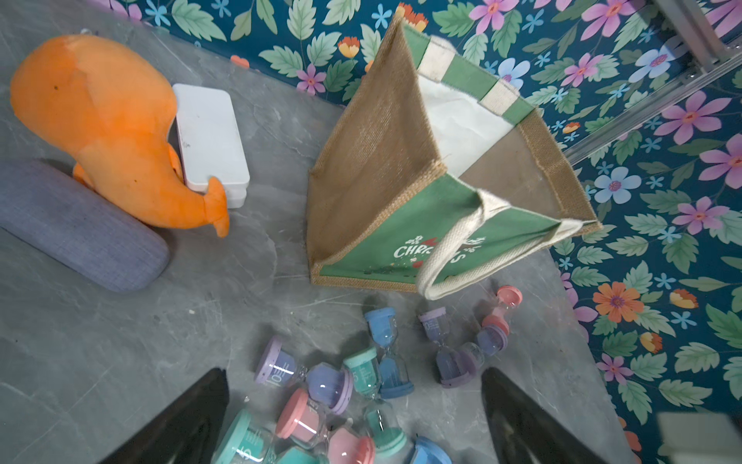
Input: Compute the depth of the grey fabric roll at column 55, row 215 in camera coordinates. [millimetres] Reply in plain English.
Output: I'd say 228 millimetres.
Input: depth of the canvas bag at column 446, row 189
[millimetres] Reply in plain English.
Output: Maybe 191 millimetres.
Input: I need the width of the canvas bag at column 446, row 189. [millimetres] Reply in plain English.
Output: 284 millimetres wide.
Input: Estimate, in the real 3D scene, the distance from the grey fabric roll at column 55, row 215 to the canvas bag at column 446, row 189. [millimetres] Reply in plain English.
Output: Roughly 335 millimetres.
